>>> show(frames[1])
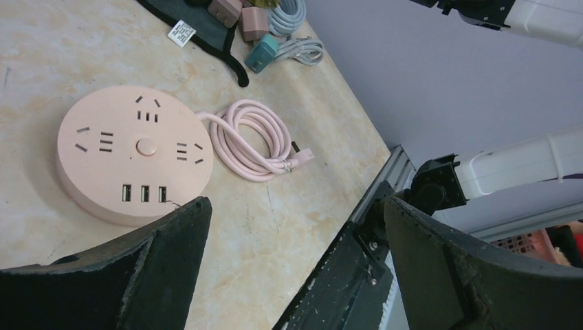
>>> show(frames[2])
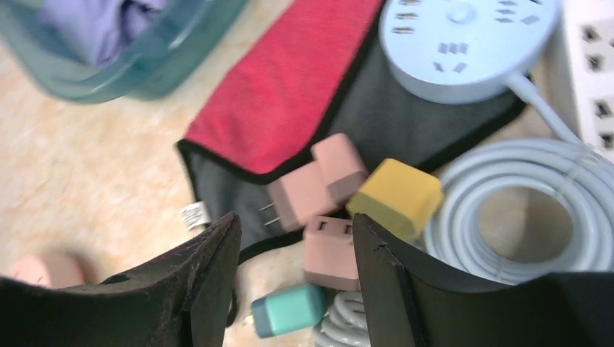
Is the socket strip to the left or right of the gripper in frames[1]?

left

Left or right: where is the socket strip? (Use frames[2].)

right

